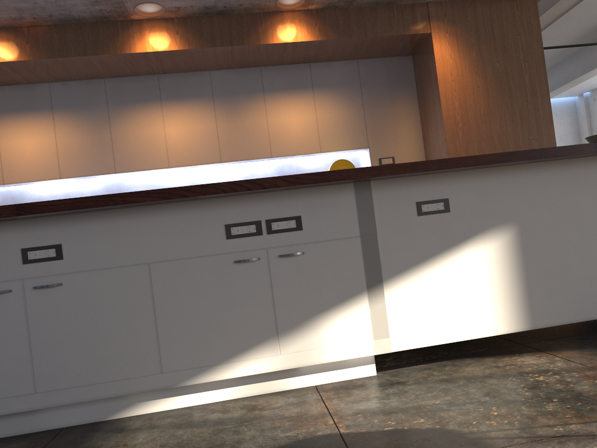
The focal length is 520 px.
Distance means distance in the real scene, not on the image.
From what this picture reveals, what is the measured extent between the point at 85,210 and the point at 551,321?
2.20 meters

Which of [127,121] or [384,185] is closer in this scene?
[384,185]

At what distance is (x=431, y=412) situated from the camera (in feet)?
6.04

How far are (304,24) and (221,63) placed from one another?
868mm

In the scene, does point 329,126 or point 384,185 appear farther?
point 329,126

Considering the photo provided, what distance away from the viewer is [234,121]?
4.97m

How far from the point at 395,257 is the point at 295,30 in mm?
2910

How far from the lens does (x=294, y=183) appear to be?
224 centimetres

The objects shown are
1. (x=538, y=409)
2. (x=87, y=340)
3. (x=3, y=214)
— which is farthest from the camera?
(x=87, y=340)

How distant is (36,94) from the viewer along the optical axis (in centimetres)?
472

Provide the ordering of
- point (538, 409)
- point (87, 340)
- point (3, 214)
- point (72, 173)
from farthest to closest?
point (72, 173), point (87, 340), point (3, 214), point (538, 409)

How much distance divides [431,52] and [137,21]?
2596 millimetres

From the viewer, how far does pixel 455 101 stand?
471 centimetres

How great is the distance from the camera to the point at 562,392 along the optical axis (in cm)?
187

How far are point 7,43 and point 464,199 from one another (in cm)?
391

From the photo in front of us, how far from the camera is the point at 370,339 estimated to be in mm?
2380

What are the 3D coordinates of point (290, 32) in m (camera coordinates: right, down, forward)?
(-0.27, -1.78, 4.53)

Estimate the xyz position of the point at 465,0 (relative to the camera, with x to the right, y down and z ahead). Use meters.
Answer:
(1.34, -2.17, 4.76)

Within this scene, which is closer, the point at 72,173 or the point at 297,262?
the point at 297,262

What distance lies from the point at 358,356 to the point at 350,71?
3544 millimetres

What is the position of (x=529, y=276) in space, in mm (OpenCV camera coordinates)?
(1015, 201, 2506)

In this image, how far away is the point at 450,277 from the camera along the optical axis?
2.45m

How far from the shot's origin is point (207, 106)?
4.94m
